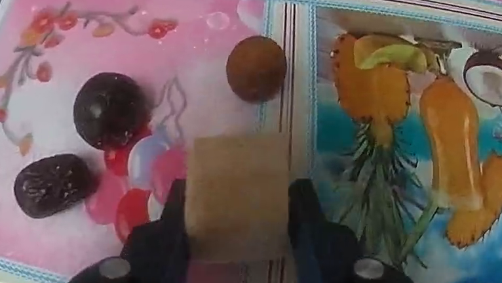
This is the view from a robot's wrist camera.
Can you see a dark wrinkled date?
Yes.
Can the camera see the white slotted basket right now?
No.
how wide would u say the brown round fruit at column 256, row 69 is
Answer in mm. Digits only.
21
